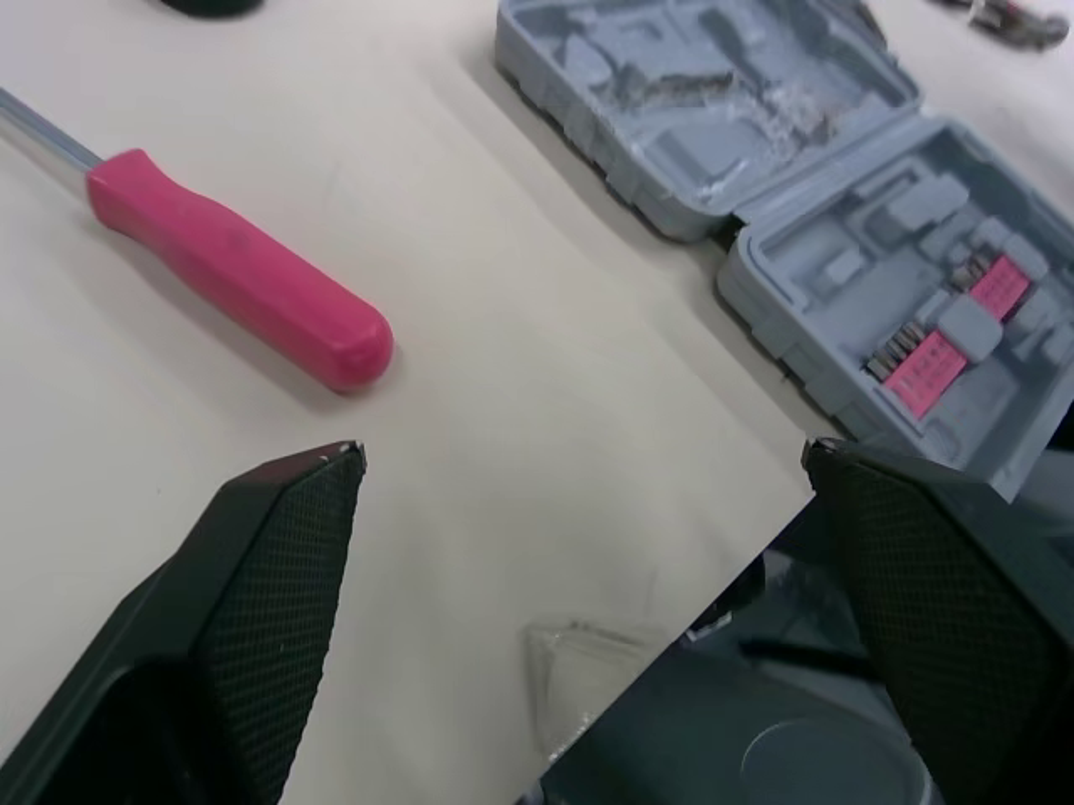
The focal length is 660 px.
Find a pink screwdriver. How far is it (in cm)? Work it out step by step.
Location: (235, 269)
Edge pixels: (167, 267), (214, 200)
Span in the image = √((214 - 167)² + (267 - 200)²) = 82 px
Actual span ≈ 2.1 cm
Distance = focal length × actual span / span in the image = 660 × 2.1 / 82 = 16.9 cm
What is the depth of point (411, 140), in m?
0.223
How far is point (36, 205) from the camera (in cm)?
16.8
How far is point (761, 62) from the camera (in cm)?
30.1
